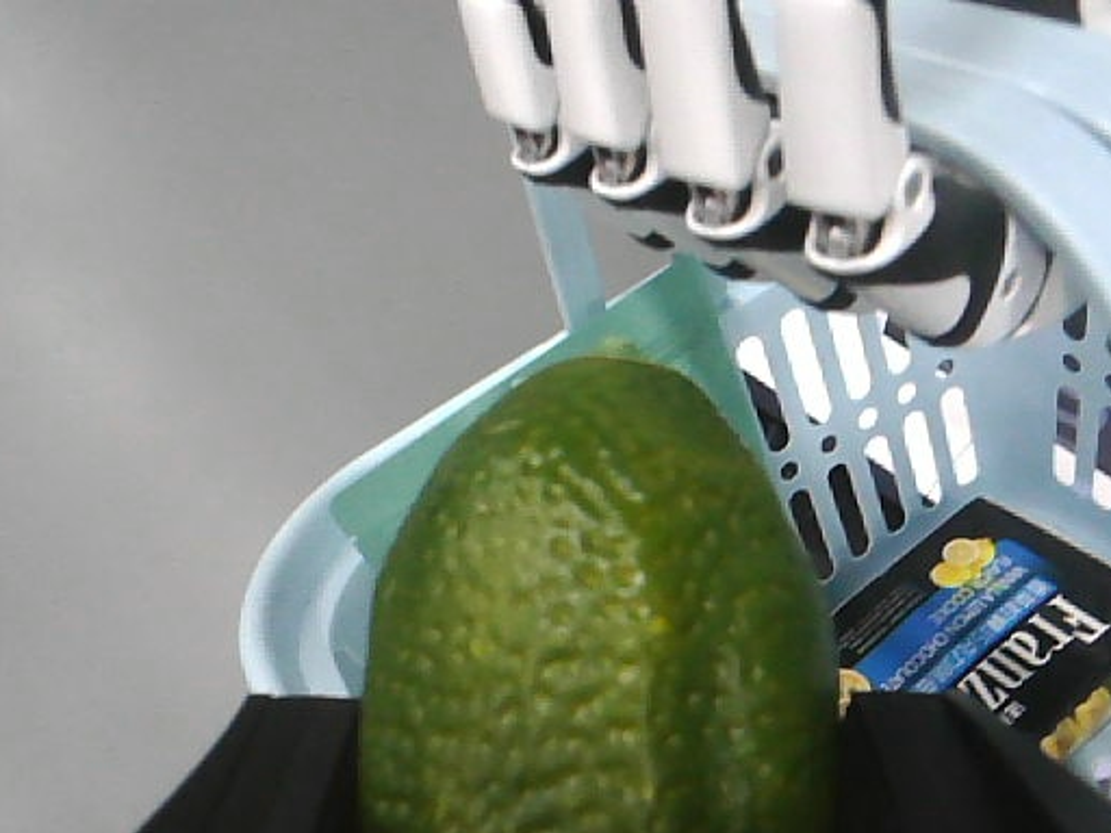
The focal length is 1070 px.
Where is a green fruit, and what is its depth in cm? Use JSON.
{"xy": [597, 738], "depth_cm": 10.2}
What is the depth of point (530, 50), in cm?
17.2
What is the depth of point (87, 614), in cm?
107.1
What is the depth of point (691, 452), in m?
0.120
